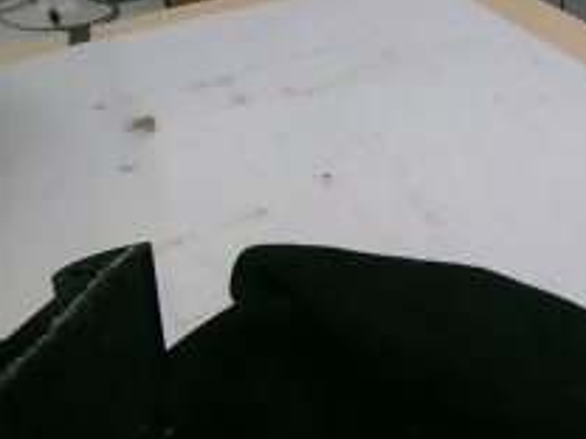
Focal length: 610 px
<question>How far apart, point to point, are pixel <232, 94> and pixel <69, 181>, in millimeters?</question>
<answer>142 mm</answer>
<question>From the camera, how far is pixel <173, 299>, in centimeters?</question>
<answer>32.7 cm</answer>
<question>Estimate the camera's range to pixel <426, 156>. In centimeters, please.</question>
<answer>40.1 cm</answer>
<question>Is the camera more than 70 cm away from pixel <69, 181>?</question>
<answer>nope</answer>
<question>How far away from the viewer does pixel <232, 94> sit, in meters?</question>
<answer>0.496 m</answer>
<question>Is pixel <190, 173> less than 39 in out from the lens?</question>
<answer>yep</answer>
